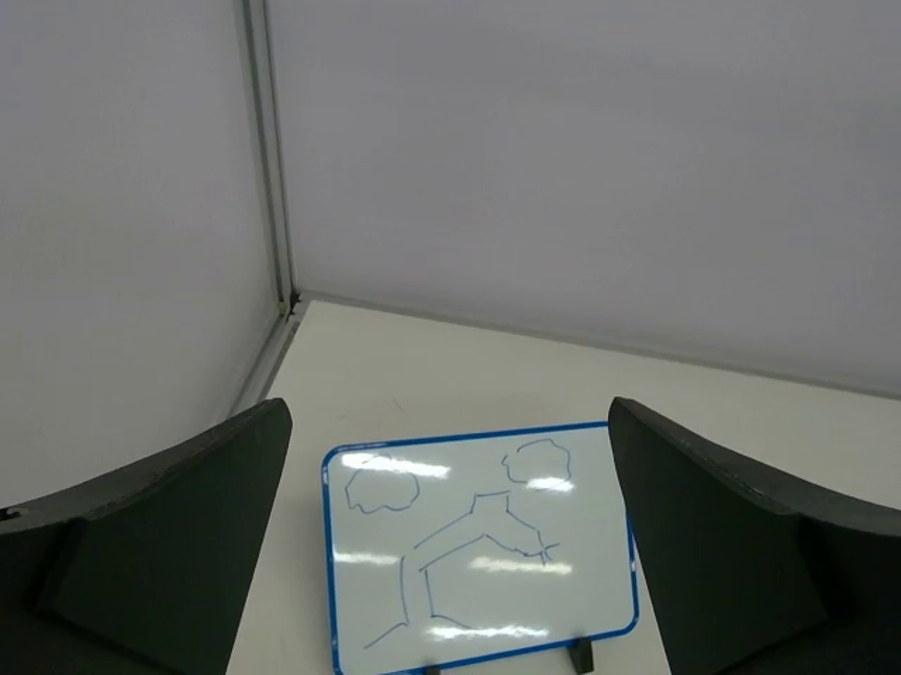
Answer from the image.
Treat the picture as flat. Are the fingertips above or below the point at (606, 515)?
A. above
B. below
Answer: A
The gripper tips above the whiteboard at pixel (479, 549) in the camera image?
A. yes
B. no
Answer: A
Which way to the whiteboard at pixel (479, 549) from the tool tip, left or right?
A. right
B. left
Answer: A
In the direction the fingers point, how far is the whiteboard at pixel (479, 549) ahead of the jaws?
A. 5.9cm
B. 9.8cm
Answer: B
